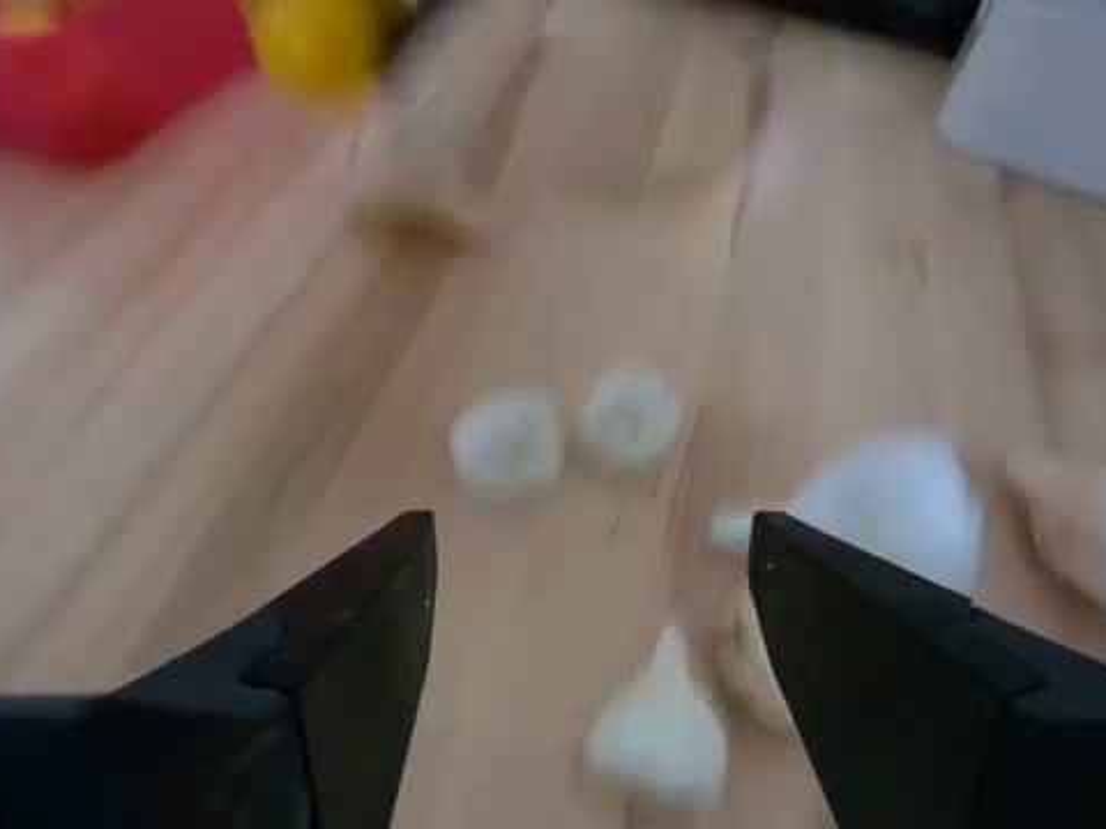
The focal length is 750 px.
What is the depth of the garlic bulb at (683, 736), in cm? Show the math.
True span: about 3.4 cm
Edge pixels: (623, 690), (727, 770)
Span in the image = sqrt((727 - 623)^2 + (770 - 690)^2) = 131 px
Depth = focal length * true span / span in the image = 750 * 3.4 / 131 = 19.5 cm
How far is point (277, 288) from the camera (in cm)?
29.6
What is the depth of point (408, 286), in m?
0.306
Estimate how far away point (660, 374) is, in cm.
29.0
